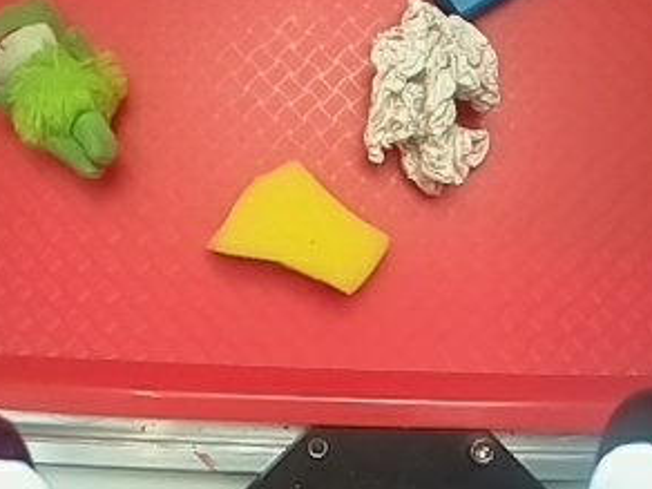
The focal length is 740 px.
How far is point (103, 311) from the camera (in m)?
0.292
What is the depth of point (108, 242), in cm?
29.4
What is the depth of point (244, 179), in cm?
29.4
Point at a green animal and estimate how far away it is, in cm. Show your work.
Location: (52, 81)
Endpoints: (17, 131), (90, 44)
Apparent size = sqrt((90 - 17)^2 + (131 - 44)^2) = 114 px
Actual size: about 4.2 cm
Distance from the camera = focal length * actual size / apparent size = 740 * 4.2 / 114 = 27.3 cm
